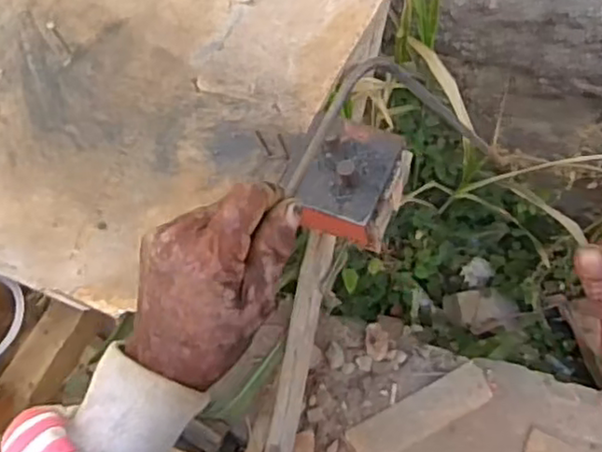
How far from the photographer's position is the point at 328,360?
1488 mm

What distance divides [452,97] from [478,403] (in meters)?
0.680

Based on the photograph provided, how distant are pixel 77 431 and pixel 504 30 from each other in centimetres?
144.1

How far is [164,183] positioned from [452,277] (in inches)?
63.02

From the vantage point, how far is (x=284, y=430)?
1371 mm

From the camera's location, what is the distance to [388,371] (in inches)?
58.57

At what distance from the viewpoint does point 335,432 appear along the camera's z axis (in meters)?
1.442

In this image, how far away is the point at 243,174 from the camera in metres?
0.611

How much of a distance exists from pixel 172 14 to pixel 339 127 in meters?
0.245

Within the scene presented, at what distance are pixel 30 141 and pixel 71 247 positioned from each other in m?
0.132

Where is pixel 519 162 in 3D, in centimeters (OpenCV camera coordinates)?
(54.5, -16.1, 155.8)

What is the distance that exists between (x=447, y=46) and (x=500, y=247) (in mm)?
734

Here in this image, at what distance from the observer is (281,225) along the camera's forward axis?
382 millimetres

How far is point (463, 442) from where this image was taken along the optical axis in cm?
141.5

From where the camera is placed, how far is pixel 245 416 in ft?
4.773

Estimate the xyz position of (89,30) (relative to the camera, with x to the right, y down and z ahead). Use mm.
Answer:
(-225, -213, 712)

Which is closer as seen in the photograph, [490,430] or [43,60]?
[43,60]

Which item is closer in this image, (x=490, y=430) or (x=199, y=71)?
(x=199, y=71)

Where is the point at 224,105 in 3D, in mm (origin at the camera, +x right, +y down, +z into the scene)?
(-73, -121, 647)

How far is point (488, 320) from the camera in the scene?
2.079 m
